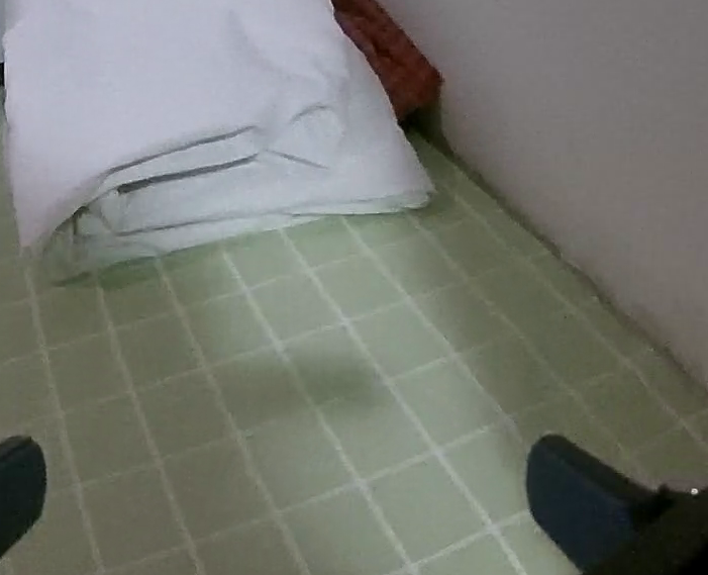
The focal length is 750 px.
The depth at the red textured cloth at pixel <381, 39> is 50.9 cm.
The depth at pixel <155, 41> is 43.3 cm.
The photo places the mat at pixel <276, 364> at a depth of 38.3 cm.
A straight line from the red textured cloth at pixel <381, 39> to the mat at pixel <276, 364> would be 25.4 cm long.
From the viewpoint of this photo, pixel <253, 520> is 31.1 cm away.
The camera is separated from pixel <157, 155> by 40.5 cm.
